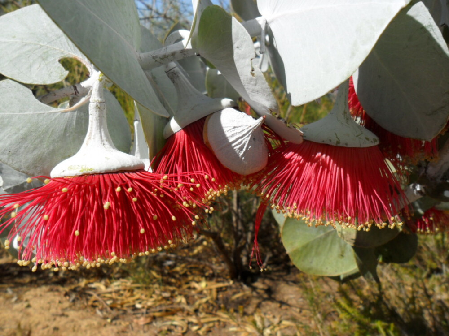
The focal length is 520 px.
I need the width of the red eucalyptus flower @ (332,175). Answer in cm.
Just about 8.8 cm.
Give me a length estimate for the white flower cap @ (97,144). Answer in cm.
It's about 6.0 cm long.
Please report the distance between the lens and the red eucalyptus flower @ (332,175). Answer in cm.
Roughly 32.0 cm from the viewpoint.
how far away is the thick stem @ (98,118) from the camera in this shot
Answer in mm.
It's about 318 mm away.
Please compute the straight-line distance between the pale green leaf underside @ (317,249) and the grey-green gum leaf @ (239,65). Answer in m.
That's roughly 0.241 m.
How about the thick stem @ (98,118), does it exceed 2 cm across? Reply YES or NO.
NO
